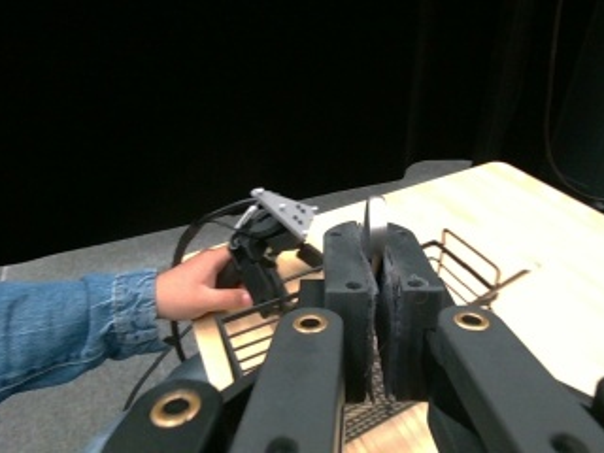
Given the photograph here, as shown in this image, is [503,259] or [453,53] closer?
[503,259]

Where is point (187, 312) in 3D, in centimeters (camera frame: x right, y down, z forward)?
(-12.1, 9.2, 45.0)

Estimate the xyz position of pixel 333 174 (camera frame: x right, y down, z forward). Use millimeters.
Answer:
(125, -203, 1597)

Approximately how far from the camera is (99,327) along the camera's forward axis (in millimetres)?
432

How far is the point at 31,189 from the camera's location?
4.419 ft

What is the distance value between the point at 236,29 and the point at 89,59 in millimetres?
421

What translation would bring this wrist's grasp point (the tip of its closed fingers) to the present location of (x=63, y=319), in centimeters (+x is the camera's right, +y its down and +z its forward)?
(-25.5, 8.7, 31.6)

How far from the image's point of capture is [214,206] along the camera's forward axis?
1.554 metres

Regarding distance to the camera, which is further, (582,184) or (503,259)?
(582,184)

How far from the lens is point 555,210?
0.591m

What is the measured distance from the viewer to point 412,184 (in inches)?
64.95

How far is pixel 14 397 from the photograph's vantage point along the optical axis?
1195mm

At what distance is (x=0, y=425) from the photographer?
113.4 cm

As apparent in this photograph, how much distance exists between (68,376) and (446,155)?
161.6cm

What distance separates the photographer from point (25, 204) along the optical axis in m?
1.371

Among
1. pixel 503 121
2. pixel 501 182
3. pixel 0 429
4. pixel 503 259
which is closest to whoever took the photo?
pixel 503 259

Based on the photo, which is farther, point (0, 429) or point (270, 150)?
point (270, 150)

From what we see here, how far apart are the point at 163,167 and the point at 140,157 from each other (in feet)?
0.247

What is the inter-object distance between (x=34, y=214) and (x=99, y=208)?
0.188 metres

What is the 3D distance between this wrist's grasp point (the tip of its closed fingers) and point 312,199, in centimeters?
152.6

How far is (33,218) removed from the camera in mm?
1402

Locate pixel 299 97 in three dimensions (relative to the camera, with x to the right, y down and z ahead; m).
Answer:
(-0.006, -0.438, 1.392)

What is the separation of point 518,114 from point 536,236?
123.3 cm

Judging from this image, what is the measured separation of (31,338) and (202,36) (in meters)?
1.047

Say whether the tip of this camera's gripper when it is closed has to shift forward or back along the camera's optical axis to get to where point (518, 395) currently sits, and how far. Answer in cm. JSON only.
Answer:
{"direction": "back", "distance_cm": 6.0}

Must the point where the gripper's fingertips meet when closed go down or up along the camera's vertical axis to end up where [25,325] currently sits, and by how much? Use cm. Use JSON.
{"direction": "down", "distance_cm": 9.0}

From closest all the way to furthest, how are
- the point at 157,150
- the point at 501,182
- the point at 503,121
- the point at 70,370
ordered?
1. the point at 70,370
2. the point at 501,182
3. the point at 157,150
4. the point at 503,121
